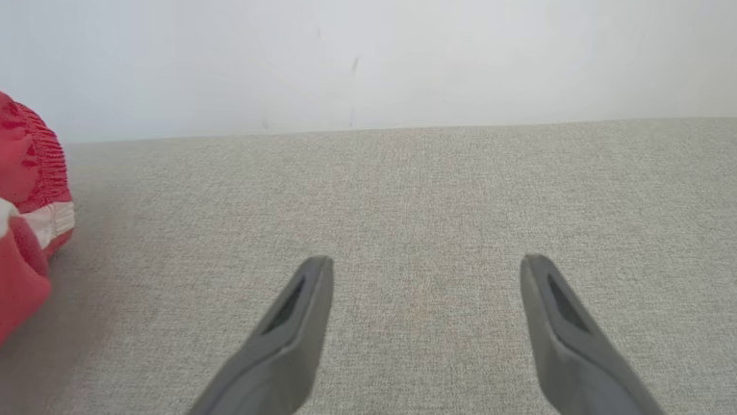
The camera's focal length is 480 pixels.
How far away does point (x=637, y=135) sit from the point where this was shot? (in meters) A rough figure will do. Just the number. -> 0.35
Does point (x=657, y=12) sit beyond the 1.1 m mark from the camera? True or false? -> false
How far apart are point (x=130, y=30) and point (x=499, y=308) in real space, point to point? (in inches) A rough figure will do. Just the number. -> 19
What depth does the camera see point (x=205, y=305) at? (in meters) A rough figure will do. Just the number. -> 0.25
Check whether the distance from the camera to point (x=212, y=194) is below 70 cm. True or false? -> true
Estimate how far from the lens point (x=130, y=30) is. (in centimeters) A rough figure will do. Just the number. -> 53
